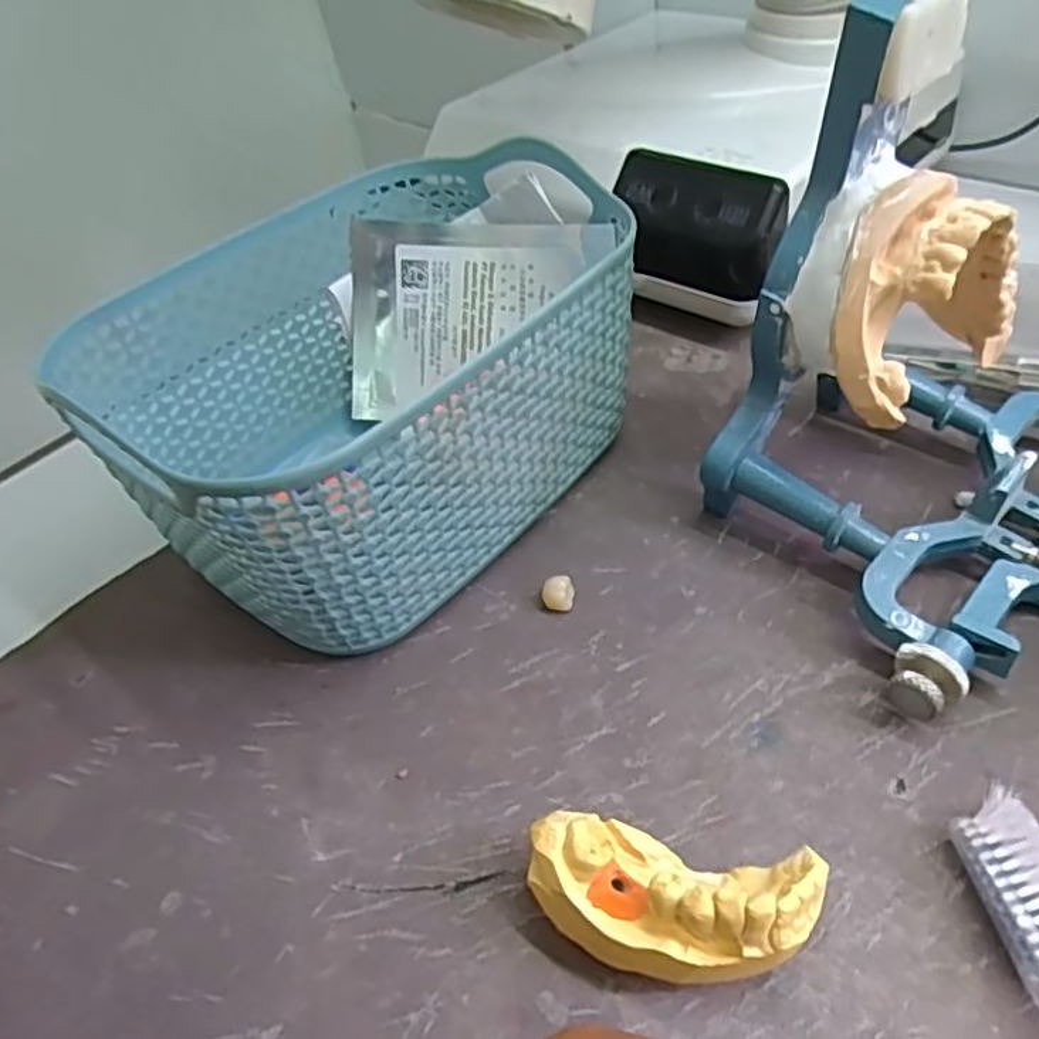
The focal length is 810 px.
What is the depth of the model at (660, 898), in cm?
17.6
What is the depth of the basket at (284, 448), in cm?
26.9
